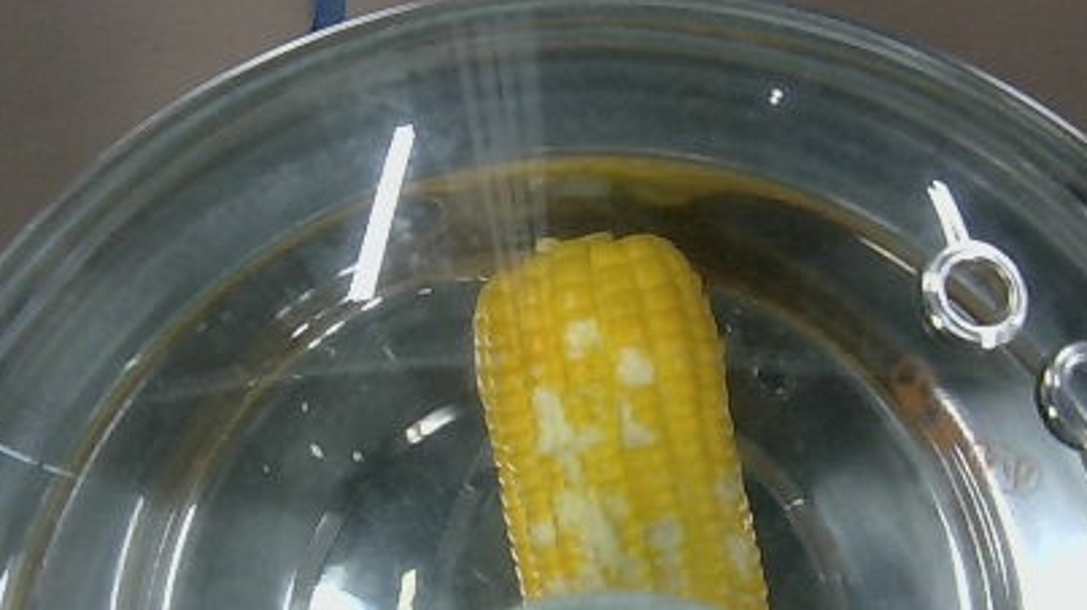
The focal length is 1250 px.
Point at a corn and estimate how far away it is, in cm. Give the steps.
Location: (594, 336)
Edge pixels: (496, 464), (729, 421)
Size in the image = √((729 − 496)² + (464 − 421)²) = 237 px
Physical size ≈ 4.7 cm
Depth = focal length × physical size ÷ size in the image = 1250 × 4.7 ÷ 237 = 24.8 cm
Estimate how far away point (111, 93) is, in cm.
33.3
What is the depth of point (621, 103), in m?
0.223
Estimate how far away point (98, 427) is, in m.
0.227
